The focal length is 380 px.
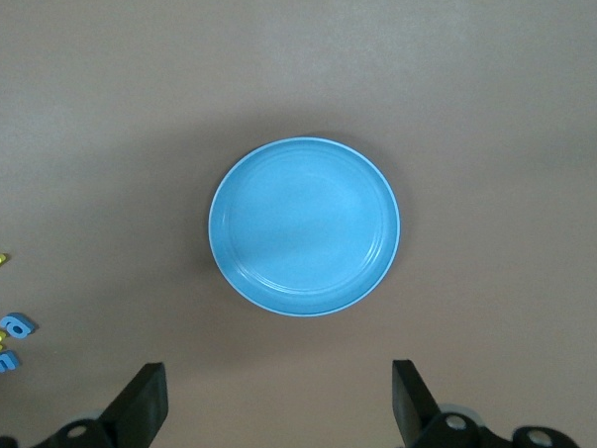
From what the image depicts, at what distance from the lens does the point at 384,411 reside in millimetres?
500

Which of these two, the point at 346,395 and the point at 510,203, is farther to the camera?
the point at 346,395

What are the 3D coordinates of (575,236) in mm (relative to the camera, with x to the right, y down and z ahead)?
(308, 14, 416)

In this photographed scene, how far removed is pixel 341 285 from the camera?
42.9cm

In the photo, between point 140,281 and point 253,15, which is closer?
point 253,15

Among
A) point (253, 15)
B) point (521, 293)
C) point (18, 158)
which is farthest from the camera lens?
point (521, 293)

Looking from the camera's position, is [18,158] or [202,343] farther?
[202,343]

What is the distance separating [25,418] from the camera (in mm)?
511

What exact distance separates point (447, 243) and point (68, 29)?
435mm

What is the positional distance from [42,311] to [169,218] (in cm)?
20.2

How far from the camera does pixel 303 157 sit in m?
0.387

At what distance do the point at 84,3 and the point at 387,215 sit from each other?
34.9cm

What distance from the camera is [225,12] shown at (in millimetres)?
352

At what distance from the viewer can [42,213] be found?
41.6cm

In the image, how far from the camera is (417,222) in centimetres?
41.3

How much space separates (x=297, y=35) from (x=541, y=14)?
0.739 ft

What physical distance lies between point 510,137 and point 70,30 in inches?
17.23

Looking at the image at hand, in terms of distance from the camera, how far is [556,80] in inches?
14.35

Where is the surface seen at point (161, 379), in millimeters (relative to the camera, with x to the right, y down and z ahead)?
(-53, 60, 147)

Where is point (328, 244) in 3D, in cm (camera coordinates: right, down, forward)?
(3.3, 2.3, 41.9)

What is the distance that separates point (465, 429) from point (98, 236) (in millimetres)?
422

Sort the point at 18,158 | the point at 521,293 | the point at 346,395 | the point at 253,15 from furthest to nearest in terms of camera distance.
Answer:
1. the point at 346,395
2. the point at 521,293
3. the point at 18,158
4. the point at 253,15

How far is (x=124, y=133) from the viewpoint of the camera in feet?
1.273
